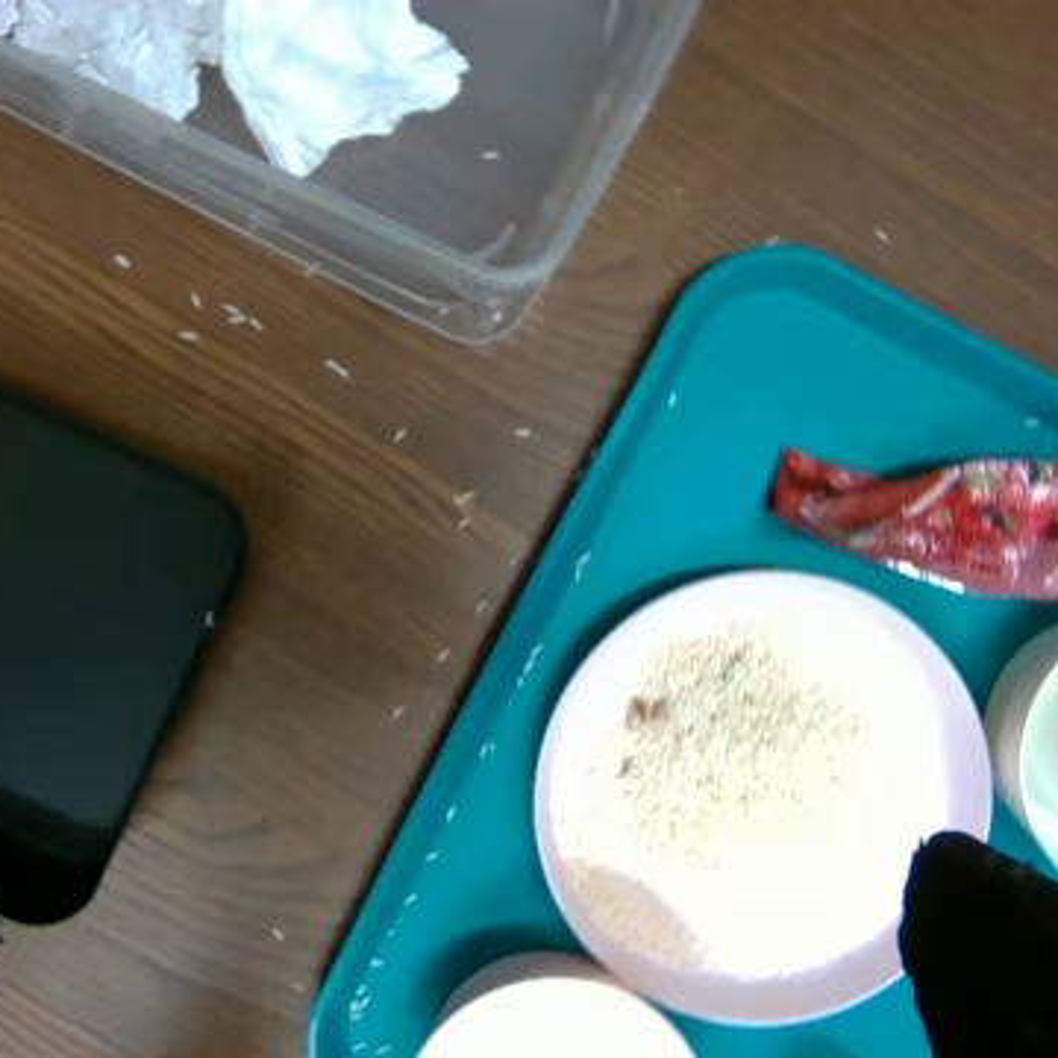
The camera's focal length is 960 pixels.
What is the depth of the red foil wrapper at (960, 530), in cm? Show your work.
Real size ≈ 4.9 cm
Edge pixels: (959, 589), (963, 466)
Size in the image = sqrt((963 - 959)^2 + (589 - 466)^2) = 123 px
Depth = focal length * real size / size in the image = 960 * 4.9 / 123 = 38.2 cm
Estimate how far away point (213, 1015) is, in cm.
40.8
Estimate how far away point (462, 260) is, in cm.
29.4
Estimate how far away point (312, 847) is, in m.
0.406
